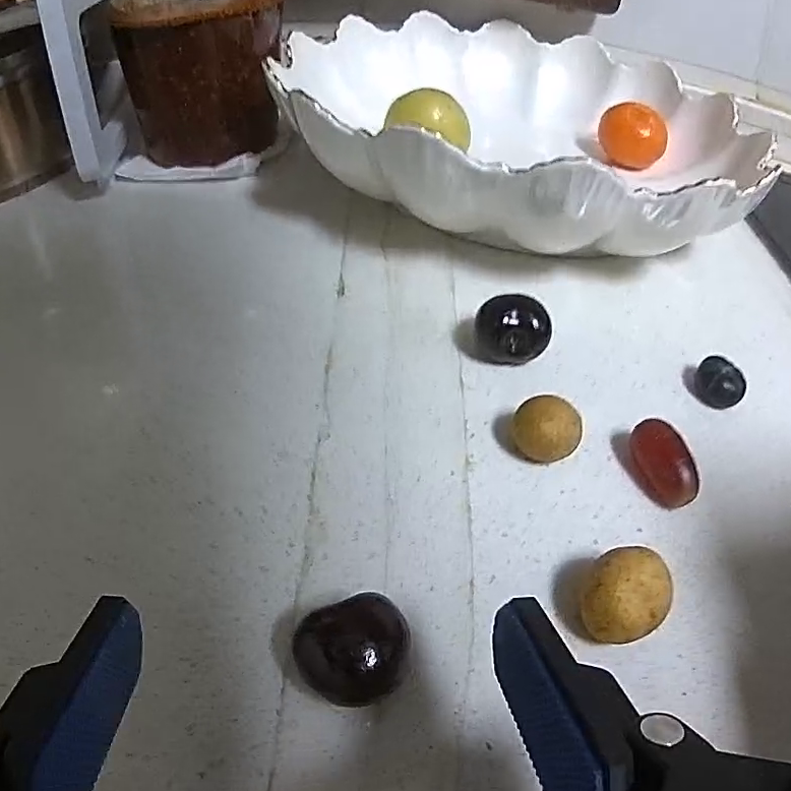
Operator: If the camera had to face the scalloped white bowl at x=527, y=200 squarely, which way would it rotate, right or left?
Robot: right
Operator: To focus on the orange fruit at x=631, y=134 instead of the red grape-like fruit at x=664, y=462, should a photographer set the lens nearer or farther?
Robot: farther
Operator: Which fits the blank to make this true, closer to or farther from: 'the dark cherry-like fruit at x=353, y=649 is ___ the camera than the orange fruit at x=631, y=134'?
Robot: closer to
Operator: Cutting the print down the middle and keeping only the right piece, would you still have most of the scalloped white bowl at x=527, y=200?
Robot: yes
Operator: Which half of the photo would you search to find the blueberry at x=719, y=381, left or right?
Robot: right
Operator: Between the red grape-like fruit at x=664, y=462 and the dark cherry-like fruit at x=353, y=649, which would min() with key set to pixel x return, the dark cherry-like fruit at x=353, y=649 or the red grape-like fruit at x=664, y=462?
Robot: the dark cherry-like fruit
